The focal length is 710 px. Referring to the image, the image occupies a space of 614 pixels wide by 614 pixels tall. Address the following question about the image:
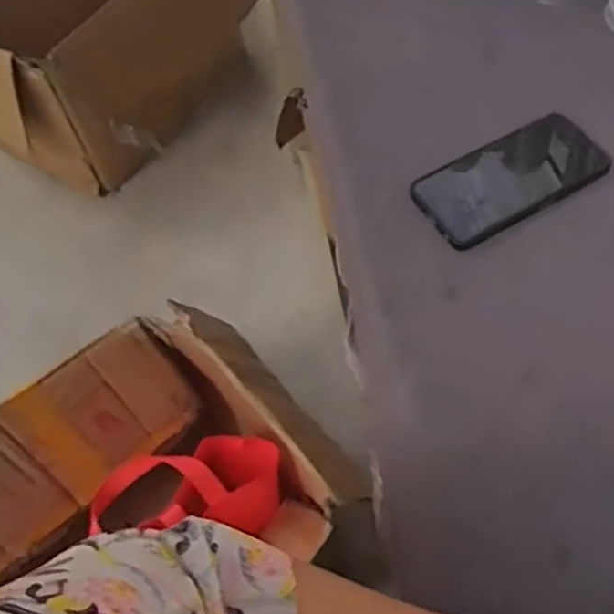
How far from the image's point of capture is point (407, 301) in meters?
0.549

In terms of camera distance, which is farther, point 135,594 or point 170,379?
point 170,379

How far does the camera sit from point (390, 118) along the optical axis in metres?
0.628

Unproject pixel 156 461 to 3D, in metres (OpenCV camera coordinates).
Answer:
(-0.177, 0.183, 0.898)

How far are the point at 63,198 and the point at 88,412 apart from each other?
79.1 centimetres

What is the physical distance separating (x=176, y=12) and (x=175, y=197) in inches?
15.25

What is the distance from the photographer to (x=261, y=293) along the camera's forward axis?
149.1 centimetres

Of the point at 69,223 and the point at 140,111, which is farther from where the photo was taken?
the point at 69,223

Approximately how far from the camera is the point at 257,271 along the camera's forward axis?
150.6cm

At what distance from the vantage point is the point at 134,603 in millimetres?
322

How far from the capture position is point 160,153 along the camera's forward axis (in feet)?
5.117

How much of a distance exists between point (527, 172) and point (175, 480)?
0.554 m

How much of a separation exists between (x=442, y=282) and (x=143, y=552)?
0.296 m

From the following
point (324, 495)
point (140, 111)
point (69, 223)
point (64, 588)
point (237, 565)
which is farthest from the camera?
point (69, 223)

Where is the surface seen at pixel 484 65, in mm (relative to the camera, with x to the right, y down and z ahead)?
(179, -244, 690)

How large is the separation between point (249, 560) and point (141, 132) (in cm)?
121.7

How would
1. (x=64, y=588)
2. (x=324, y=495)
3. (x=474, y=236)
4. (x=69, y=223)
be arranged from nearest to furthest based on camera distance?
(x=64, y=588) < (x=474, y=236) < (x=324, y=495) < (x=69, y=223)

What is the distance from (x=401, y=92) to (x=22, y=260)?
1.433m

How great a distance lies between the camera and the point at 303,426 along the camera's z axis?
100.9cm

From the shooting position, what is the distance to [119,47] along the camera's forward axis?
1.304 metres

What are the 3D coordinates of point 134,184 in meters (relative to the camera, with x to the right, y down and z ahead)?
(-0.364, -0.265, 1.574)

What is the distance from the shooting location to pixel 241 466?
87.8 cm
